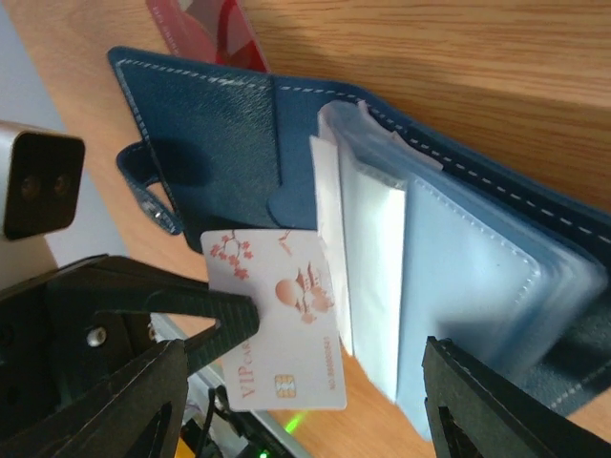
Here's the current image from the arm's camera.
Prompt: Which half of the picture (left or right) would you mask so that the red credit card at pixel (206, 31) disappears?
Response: left

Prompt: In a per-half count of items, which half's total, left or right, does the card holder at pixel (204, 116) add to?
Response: left

